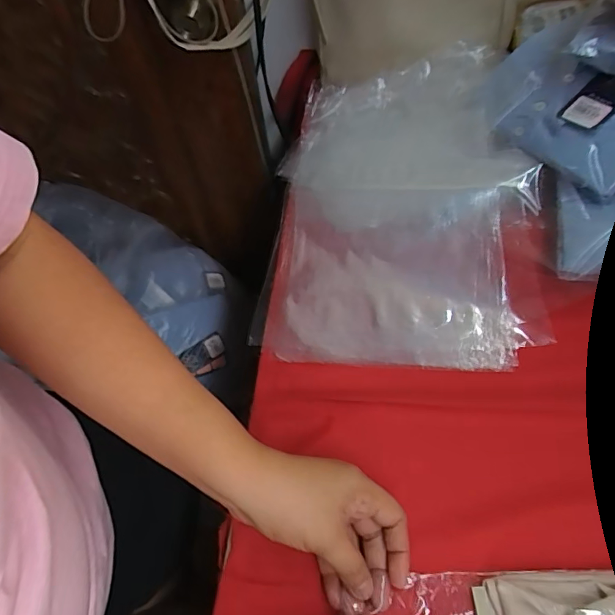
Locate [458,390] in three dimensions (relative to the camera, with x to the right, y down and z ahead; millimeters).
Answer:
(139, 77, 419)

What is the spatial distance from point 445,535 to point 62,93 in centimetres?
79.6

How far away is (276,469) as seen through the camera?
31.7cm

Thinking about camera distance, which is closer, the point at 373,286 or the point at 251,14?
the point at 373,286

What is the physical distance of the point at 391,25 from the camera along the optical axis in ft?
1.93

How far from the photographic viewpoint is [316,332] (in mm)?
475

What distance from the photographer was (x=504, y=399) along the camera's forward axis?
412 mm

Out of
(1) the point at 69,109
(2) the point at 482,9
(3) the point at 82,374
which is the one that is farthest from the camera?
(1) the point at 69,109

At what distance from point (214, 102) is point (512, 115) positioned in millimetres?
444

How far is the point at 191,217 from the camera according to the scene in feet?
3.07

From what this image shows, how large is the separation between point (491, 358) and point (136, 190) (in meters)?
0.73

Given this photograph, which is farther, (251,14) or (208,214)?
(208,214)

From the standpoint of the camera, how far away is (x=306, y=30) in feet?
2.27

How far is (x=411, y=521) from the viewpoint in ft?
1.24

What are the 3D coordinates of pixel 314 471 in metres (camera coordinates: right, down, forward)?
(0.005, 0.118, 0.327)

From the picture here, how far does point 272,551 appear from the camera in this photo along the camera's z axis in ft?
1.22

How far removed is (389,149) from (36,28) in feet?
1.69

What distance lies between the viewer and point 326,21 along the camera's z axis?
1.959 ft

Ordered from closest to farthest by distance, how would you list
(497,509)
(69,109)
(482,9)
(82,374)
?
(82,374) < (497,509) < (482,9) < (69,109)

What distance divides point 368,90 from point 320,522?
20.87 inches

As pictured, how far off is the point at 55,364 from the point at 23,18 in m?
0.57

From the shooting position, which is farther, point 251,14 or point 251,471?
point 251,14

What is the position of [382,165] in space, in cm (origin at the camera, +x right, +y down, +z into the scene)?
(9.2, -17.4, 55.6)
